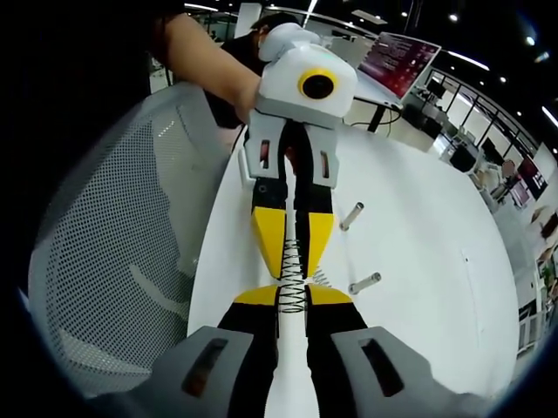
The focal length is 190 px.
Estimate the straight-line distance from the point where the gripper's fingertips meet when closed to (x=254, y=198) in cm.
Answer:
7.2

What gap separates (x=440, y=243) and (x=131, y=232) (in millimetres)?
548

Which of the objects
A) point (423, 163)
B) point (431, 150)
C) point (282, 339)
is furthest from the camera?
point (431, 150)

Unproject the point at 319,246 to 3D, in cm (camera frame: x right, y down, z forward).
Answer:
(2.4, 3.0, 13.2)

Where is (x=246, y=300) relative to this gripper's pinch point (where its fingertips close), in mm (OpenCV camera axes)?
(-25, -11, -39)

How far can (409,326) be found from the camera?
190mm

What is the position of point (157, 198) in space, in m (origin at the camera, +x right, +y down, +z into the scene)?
(-0.160, -0.009, 0.189)

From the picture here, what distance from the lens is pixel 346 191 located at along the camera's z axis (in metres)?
0.345

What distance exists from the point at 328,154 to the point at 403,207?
0.992 ft

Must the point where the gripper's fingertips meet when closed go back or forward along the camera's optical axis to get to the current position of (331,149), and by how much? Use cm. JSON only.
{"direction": "forward", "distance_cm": 2.9}

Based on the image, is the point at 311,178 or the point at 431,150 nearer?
the point at 311,178

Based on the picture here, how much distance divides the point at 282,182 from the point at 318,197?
31 mm

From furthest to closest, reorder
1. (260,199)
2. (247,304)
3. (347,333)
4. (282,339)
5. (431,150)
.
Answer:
(431,150)
(282,339)
(260,199)
(247,304)
(347,333)

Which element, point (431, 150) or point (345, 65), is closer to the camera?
point (345, 65)

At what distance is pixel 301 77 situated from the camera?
0.106 metres

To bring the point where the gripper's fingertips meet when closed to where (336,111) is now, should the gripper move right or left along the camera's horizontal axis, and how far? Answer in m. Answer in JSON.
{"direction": "right", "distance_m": 0.037}

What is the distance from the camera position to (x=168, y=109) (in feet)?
0.635

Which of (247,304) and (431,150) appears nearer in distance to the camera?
(247,304)

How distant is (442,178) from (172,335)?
869 mm

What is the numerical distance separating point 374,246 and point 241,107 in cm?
27.7

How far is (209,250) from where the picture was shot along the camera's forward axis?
0.225 metres

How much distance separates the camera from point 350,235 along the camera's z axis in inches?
11.07

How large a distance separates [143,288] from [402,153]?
73.1 cm

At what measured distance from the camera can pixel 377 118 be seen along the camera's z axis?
0.613 m

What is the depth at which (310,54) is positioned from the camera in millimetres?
93

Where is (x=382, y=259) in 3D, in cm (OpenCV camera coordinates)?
(15.4, 8.7, 26.2)

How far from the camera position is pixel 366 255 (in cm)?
26.2
